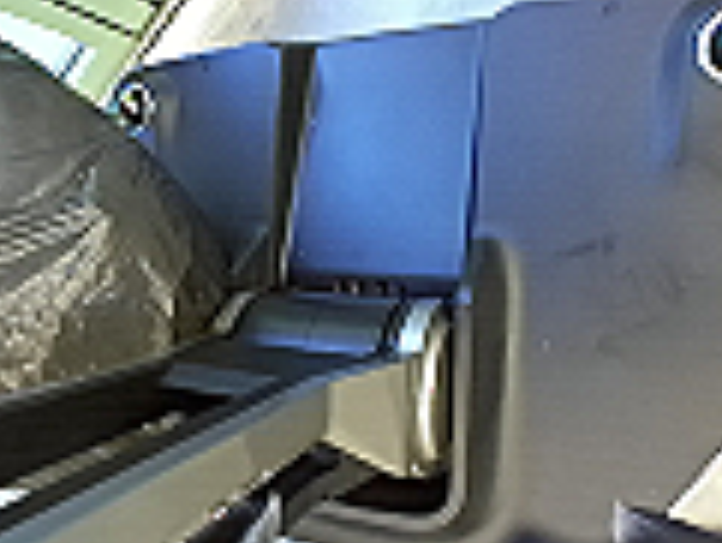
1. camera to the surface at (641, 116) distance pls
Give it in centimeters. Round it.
38 centimeters.
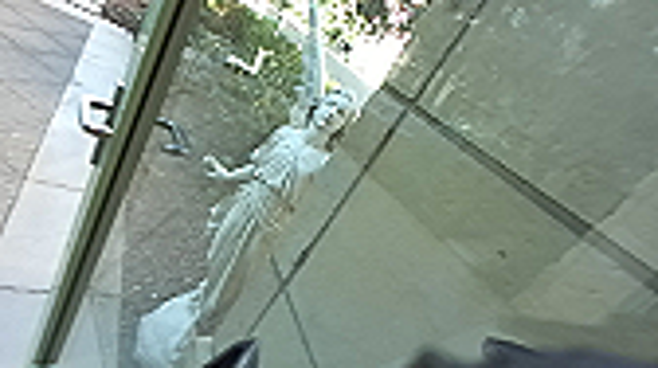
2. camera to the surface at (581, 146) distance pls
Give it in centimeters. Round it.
32 centimeters.
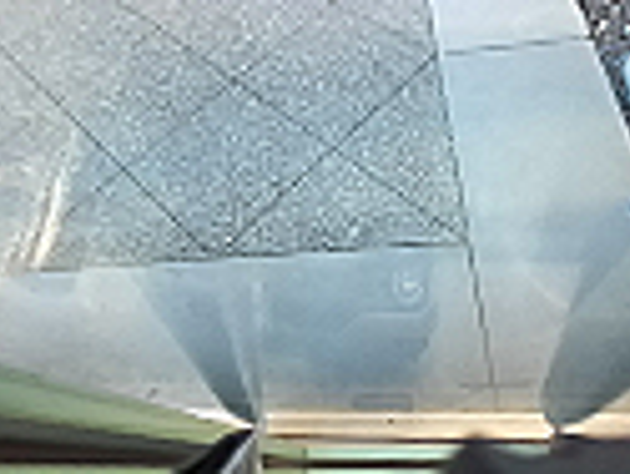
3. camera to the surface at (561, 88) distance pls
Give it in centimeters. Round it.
125 centimeters.
